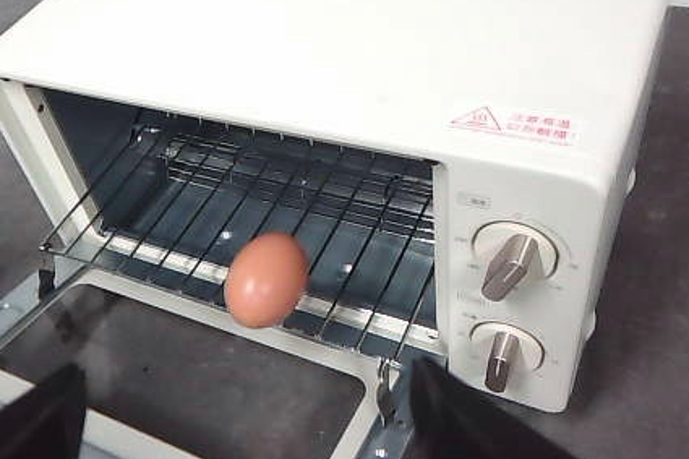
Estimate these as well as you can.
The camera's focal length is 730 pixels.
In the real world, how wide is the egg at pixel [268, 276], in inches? 1.7 inches.
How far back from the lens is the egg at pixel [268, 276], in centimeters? 40.2 centimeters.
